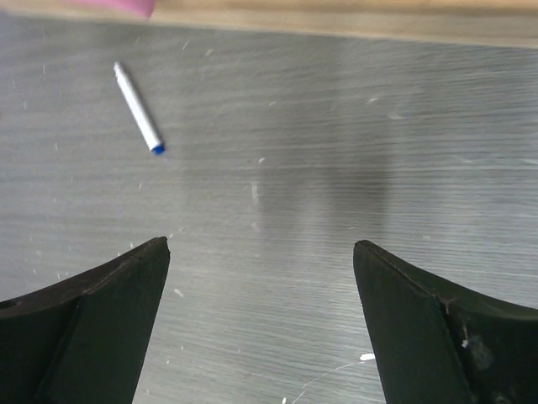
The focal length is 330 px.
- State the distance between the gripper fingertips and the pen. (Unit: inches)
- 6.9 inches
